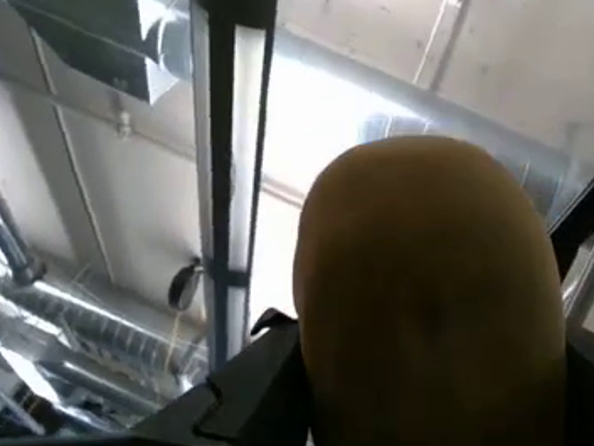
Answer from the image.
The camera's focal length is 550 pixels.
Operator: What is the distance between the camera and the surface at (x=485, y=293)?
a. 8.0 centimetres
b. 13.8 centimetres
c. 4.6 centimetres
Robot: a
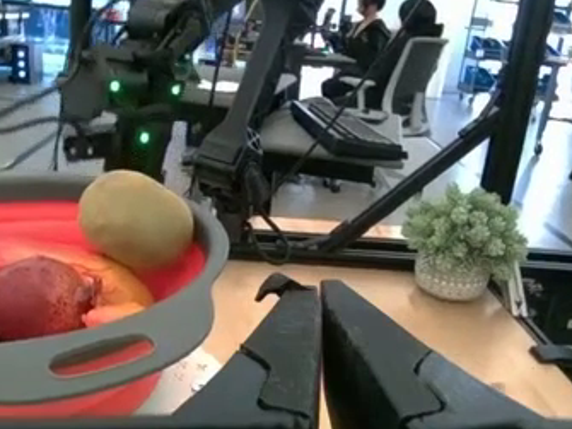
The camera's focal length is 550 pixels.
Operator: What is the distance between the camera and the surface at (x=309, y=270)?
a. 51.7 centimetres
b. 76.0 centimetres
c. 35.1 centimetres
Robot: b
